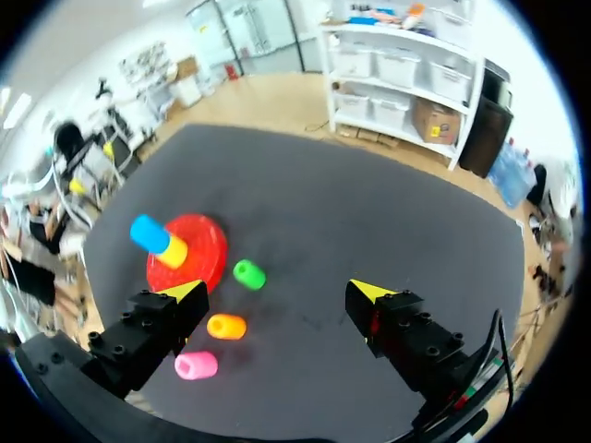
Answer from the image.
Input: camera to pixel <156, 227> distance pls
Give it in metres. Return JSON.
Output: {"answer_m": 0.236}
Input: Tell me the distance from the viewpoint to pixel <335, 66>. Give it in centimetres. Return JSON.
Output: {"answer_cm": 106.7}
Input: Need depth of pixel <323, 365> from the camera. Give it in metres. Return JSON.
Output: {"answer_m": 0.193}
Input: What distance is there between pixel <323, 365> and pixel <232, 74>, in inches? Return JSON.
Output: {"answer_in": 188.3}
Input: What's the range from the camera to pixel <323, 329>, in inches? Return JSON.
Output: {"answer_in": 8.7}
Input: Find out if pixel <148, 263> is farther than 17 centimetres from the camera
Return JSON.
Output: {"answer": true}
